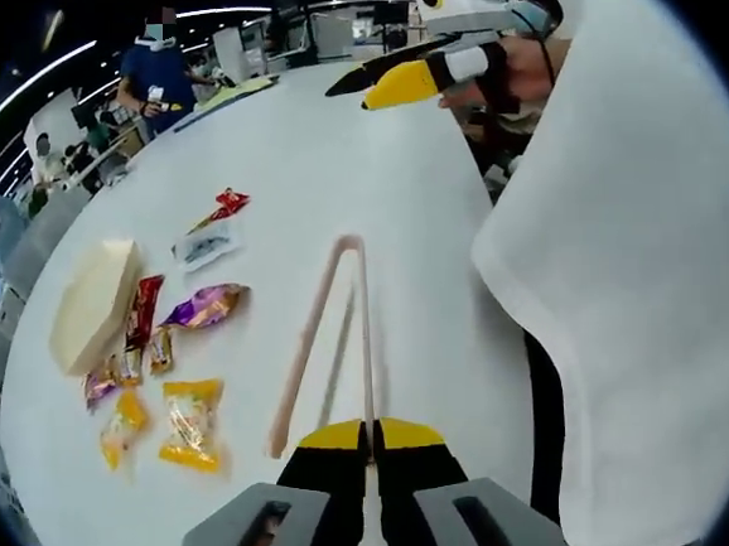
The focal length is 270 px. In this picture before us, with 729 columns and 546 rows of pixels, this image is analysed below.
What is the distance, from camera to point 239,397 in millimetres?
159

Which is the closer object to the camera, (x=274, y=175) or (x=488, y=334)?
(x=488, y=334)

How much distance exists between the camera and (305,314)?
198 millimetres

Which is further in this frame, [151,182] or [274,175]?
[151,182]

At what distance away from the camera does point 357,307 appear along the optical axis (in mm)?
199

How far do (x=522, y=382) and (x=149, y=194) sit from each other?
25.28 inches

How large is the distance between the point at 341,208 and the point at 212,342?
0.180 metres

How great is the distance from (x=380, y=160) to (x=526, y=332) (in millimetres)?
274

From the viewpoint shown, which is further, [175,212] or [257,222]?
[175,212]

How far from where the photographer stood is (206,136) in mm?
552

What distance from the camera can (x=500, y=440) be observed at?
0.128m

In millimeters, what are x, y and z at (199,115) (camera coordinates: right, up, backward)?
(-676, 674, -813)

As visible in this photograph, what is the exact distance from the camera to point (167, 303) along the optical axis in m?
0.217

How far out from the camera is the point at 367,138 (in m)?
0.390

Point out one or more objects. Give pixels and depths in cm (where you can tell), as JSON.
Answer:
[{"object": "white table", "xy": [332, 146], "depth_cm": 37.8}, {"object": "beige hexagonal container", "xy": [92, 304]}]

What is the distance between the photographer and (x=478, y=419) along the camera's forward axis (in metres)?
0.139

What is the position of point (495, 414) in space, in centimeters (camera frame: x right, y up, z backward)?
(8.5, -8.9, -14.0)

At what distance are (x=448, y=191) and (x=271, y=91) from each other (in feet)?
3.042
